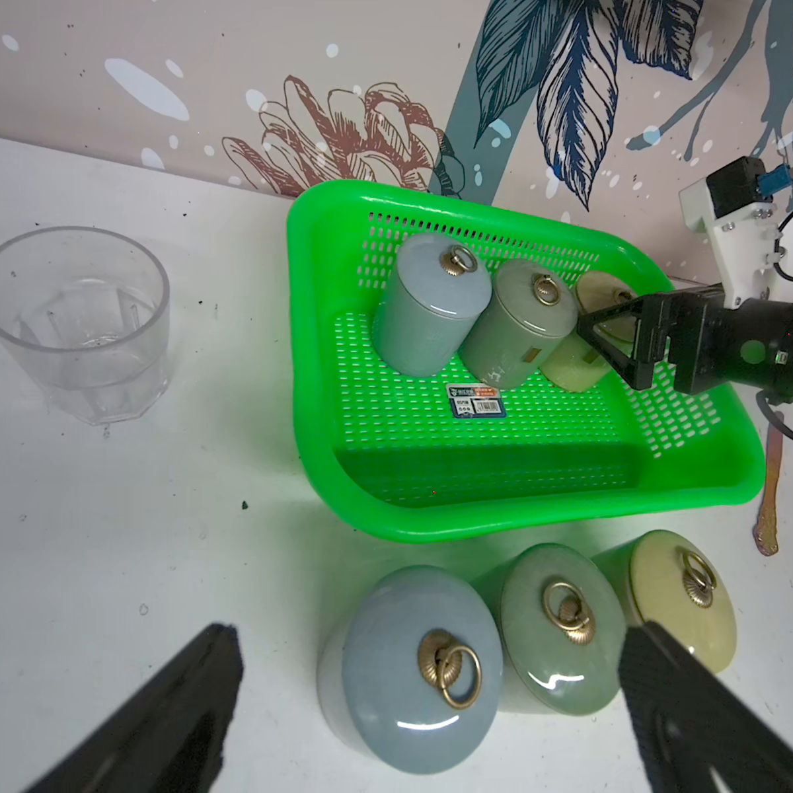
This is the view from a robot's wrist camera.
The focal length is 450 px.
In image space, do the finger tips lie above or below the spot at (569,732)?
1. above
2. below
1.
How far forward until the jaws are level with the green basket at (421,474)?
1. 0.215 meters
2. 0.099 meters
1.
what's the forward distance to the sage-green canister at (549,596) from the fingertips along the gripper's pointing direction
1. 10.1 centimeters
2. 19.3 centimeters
1.
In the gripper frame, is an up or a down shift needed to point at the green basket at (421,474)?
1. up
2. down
2.
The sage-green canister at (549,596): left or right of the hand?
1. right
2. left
1.
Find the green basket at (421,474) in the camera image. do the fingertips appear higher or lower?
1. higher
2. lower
2.
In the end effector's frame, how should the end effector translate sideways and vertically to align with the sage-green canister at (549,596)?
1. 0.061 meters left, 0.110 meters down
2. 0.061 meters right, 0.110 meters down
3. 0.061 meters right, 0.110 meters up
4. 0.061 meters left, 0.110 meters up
2.
